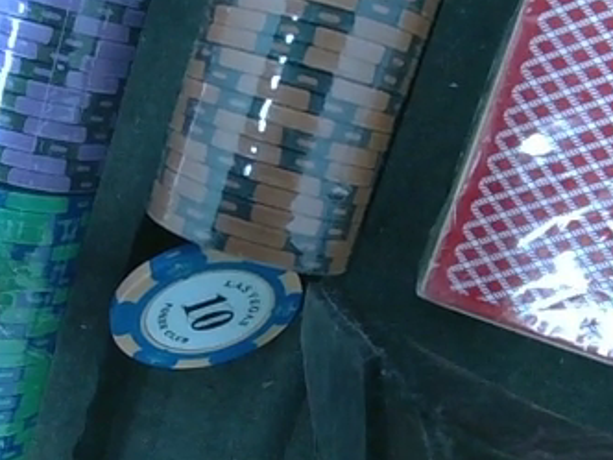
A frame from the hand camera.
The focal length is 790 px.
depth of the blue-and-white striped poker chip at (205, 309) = 0.160 metres
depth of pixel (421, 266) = 0.144 metres
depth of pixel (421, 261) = 0.146 metres
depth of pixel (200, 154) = 0.135 metres
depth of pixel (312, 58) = 0.128 metres
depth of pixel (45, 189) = 0.144 metres
